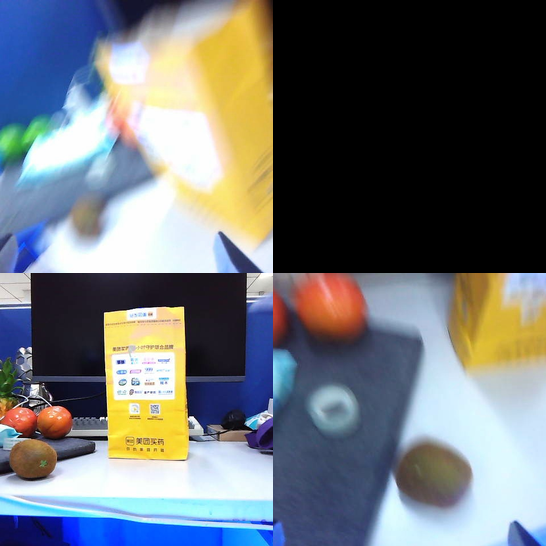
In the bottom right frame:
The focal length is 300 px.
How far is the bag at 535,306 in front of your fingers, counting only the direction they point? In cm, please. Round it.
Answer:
Still 25 cm.
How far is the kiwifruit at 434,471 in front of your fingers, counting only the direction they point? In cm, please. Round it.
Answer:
Still 13 cm.
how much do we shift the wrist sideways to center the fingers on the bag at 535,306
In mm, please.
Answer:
Should be 120 mm right.
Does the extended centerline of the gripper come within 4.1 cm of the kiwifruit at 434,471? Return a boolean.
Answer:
False
